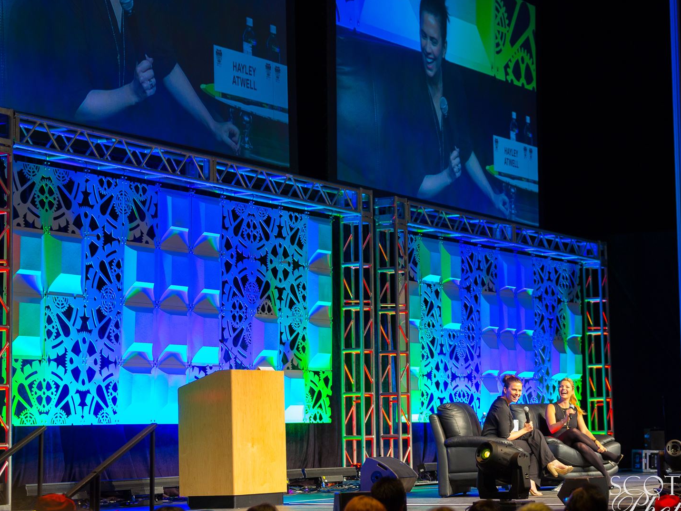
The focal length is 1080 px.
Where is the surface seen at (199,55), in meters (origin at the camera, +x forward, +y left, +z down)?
(9.93, 1.30, -1.85)

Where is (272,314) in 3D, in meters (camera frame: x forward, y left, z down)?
(10.72, 0.68, 0.59)

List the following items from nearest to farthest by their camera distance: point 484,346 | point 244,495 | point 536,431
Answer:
point 244,495 < point 536,431 < point 484,346

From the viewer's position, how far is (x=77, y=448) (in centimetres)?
881

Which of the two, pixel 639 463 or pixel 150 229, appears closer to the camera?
pixel 150 229

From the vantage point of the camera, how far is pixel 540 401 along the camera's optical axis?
14062mm

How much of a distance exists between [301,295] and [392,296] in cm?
151

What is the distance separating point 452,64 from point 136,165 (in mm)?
5335

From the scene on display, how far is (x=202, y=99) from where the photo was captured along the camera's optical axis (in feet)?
32.5

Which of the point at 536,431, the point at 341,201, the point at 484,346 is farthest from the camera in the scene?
the point at 484,346

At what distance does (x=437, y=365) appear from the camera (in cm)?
1263

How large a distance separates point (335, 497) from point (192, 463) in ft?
9.40

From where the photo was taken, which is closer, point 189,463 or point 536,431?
point 189,463

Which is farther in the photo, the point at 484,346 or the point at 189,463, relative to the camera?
the point at 484,346

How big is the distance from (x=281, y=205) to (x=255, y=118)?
3.28ft

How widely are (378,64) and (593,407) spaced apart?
6146 mm

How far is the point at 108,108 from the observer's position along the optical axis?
29.8ft

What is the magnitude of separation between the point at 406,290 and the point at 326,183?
1562 mm

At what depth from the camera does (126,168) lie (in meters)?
8.94

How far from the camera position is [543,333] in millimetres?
14383

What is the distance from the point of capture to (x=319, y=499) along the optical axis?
9446 millimetres

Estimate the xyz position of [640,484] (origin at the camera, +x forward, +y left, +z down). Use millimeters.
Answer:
(10355, -2897, 2212)

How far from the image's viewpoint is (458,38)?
1317cm
